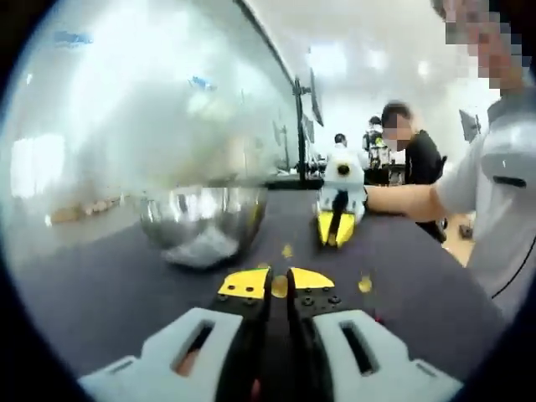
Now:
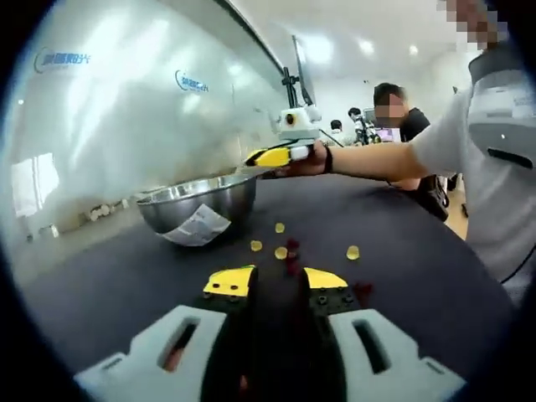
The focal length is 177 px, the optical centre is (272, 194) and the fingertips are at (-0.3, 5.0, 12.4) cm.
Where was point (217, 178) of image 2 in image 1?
[223, 188]
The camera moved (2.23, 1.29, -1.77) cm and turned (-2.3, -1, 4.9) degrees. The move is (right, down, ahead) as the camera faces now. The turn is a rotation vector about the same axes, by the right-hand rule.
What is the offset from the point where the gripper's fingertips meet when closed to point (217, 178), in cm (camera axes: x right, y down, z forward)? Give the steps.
In image 1: (223, 188)
Lens distortion: small
Without the rotation = (223, 188) rotated by (2.3, 1, -4.9) degrees = (226, 185)
Disparity in x = 226 - 217 = 9 px, too small to triangulate
Depth by eye ≈ 35.5 cm
Right of the camera ≈ -11.5 cm
Down from the camera ≈ -3.2 cm
Offset = (right, down, depth) - fingertips = (-11.5, -3.2, 35.5) - (-0.3, 5.0, 12.4) = (-11.2, -8.2, 23.1) cm
If I closed now, would that point be between the fingertips? no
